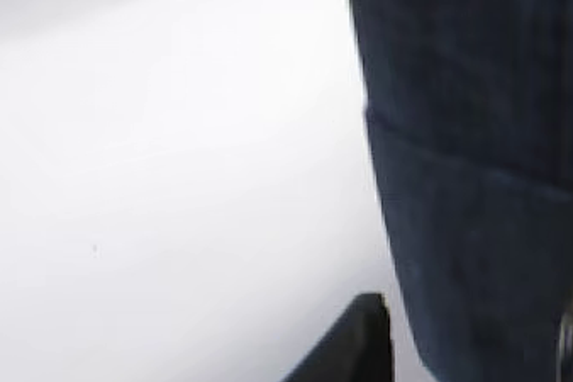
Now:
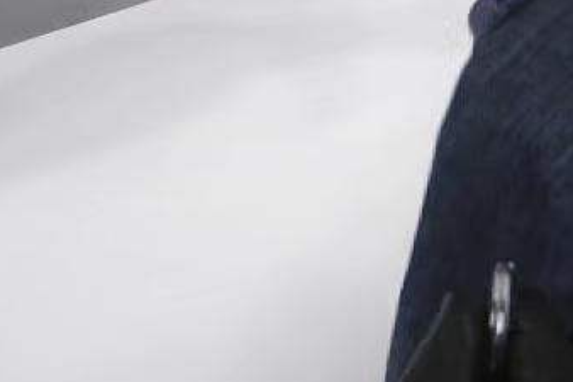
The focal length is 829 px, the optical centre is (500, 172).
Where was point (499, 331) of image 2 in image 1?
on the gripper
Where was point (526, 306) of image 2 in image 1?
on the gripper
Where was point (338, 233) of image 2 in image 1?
hidden
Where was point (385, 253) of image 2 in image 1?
hidden
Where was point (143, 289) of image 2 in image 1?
[151, 122]
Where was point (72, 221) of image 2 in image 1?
[83, 67]
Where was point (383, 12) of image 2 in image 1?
out of view
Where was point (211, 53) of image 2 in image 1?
out of view
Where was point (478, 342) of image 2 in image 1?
on the gripper
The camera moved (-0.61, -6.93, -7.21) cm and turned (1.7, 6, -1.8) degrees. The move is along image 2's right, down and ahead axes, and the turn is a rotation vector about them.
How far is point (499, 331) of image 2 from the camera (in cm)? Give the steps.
In image 1: it moves with the camera, so can't triangulate
Estimated depth ≈ 10.5 cm
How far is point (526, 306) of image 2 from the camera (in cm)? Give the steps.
In image 1: it moves with the camera, so can't triangulate
Estimated depth ≈ 10.9 cm
